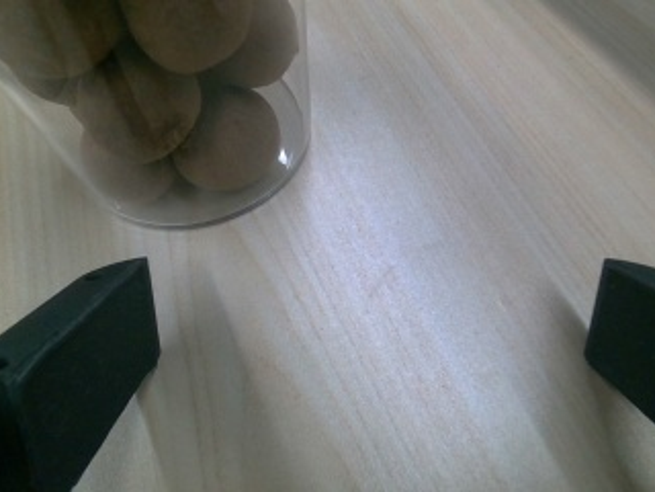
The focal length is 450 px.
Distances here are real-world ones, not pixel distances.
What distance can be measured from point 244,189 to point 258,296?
1.28 inches

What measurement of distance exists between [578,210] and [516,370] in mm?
56

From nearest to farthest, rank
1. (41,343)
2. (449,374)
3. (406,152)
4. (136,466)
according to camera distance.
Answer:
1. (41,343)
2. (136,466)
3. (449,374)
4. (406,152)

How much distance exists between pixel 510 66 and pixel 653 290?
121mm

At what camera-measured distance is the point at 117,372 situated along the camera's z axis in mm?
77

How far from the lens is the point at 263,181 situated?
136 millimetres

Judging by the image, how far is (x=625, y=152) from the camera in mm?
148

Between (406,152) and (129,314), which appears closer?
(129,314)

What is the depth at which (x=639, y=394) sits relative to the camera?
78mm

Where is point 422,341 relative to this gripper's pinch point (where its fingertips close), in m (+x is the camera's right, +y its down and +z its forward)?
(0.016, 0.019, 0.006)

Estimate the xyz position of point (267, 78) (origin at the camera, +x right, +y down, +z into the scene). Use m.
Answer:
(-0.015, -0.042, 0.113)

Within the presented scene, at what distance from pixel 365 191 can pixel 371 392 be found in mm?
61

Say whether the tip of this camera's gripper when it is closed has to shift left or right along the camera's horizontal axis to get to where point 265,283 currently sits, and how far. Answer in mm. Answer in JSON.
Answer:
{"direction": "left", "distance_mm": 28}

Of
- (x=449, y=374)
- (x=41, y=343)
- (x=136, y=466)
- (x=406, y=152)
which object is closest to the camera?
(x=41, y=343)

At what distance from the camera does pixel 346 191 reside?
14.1 cm

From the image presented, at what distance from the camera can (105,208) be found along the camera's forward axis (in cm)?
14.0

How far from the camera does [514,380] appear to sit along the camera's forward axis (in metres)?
0.113

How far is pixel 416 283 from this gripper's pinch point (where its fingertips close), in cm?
2.1

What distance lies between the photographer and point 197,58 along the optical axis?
0.097 meters

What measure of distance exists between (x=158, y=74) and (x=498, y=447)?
0.116 m

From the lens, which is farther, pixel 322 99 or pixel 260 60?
pixel 322 99

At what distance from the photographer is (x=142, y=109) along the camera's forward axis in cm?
10.2

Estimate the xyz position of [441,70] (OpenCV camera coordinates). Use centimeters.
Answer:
(4.3, -6.6, 16.6)

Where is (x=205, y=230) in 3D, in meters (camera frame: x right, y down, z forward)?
(-0.037, -0.005, 0.137)

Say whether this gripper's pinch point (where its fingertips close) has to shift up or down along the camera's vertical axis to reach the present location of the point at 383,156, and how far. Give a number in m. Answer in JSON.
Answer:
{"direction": "up", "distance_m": 0.036}

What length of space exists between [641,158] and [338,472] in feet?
0.451

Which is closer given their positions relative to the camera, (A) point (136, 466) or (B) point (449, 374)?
(A) point (136, 466)
